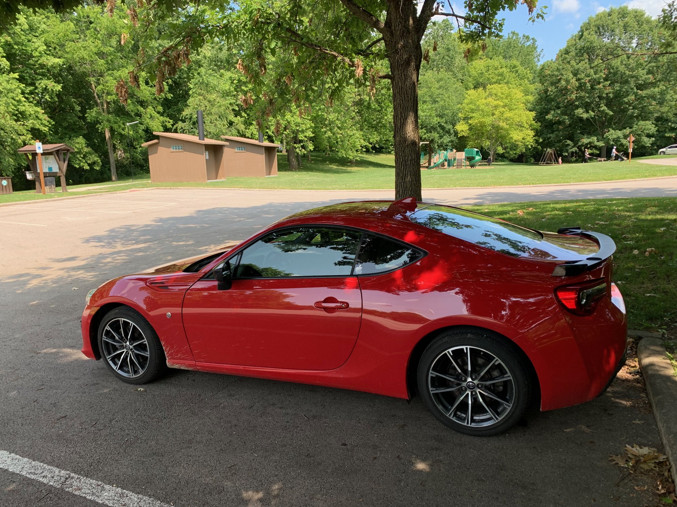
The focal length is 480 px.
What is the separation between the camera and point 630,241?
736 centimetres

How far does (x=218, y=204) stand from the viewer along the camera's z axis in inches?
775

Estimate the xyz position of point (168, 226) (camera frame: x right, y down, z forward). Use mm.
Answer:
(-4874, -763, 13789)

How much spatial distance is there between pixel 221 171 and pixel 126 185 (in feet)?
31.1

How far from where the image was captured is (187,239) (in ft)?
37.9

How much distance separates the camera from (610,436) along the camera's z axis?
3.13 metres

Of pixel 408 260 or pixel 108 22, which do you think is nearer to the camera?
pixel 408 260

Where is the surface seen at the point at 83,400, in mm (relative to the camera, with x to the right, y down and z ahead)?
(-2086, 1200, 3928)

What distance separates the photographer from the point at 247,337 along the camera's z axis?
3.66 meters

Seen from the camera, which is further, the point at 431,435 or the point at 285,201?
the point at 285,201

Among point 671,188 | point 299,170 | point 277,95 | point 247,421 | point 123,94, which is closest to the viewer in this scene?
point 247,421

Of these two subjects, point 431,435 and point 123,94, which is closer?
point 431,435

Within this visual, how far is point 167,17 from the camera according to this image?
7707mm

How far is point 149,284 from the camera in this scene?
4055mm

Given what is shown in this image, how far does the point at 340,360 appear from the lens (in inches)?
134

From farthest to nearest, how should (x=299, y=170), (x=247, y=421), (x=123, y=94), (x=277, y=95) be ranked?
(x=299, y=170) → (x=277, y=95) → (x=123, y=94) → (x=247, y=421)

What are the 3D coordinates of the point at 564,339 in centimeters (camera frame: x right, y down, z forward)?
(135, 52, 286)

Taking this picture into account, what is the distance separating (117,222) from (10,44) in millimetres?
31513

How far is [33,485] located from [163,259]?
21.7ft

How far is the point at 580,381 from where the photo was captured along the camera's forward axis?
2914 mm

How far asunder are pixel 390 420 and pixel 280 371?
0.89m

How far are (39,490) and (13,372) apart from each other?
210 cm

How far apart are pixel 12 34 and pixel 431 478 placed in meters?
42.4
